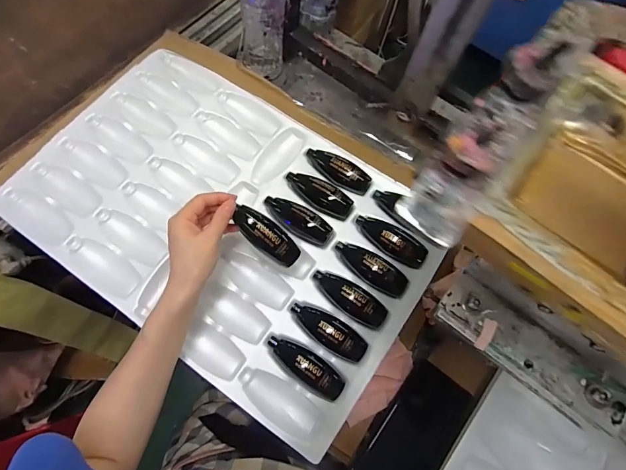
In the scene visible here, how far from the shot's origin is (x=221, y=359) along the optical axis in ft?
1.472

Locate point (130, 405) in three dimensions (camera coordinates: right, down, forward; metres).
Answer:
(-0.182, 0.170, 0.351)

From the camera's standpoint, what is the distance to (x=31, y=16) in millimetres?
675

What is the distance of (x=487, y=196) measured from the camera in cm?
20.7

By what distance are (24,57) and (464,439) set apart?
917 mm

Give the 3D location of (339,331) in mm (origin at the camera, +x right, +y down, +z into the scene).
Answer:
(31, 116, 438)

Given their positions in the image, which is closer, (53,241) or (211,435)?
(53,241)

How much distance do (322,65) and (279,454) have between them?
1.878ft

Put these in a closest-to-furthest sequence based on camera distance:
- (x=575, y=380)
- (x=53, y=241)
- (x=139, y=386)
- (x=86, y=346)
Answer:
(x=575, y=380), (x=139, y=386), (x=53, y=241), (x=86, y=346)

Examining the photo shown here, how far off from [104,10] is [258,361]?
71.4 centimetres

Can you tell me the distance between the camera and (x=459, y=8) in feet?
1.325

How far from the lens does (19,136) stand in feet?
1.974

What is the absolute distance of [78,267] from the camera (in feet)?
1.511

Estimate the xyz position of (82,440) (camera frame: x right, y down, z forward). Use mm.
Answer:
(-223, 199, 337)

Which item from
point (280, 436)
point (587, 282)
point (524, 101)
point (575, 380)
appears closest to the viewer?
point (587, 282)

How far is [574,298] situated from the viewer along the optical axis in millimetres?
197

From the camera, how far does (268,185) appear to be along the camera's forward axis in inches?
20.94

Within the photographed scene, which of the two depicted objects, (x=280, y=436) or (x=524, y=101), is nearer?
(x=524, y=101)

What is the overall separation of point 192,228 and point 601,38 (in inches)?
14.41

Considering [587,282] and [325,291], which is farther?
[325,291]

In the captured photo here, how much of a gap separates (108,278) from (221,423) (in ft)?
0.945

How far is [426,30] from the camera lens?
0.452m

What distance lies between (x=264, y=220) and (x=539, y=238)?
0.973 ft
